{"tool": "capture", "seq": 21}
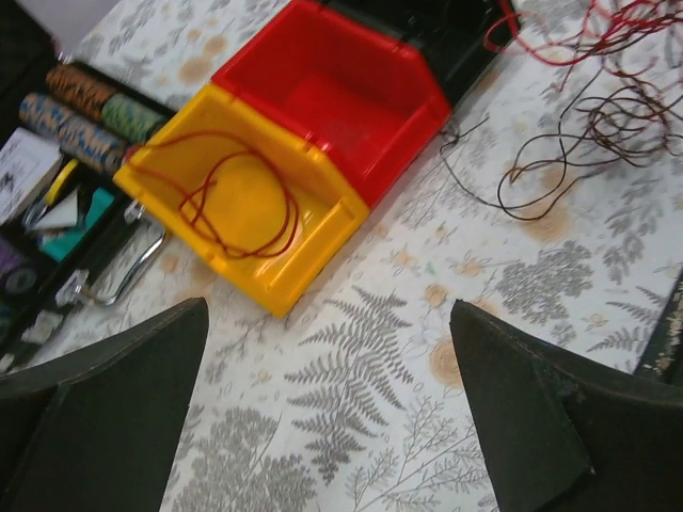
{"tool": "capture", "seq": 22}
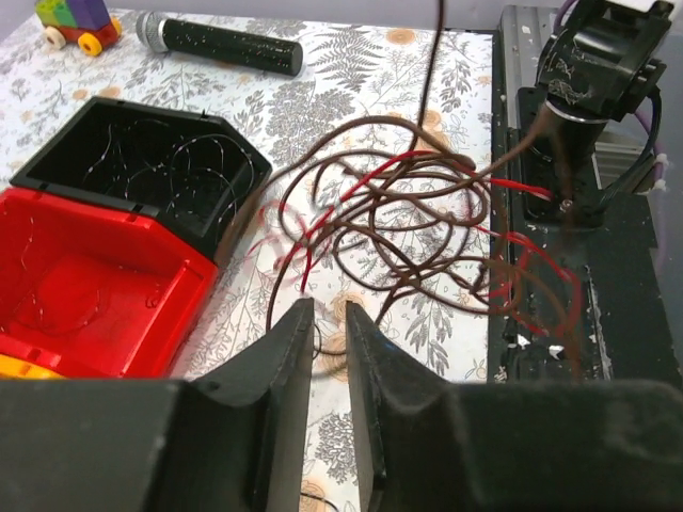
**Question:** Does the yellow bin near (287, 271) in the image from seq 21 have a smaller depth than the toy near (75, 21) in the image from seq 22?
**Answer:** yes

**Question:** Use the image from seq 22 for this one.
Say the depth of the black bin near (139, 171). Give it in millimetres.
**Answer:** 418 millimetres

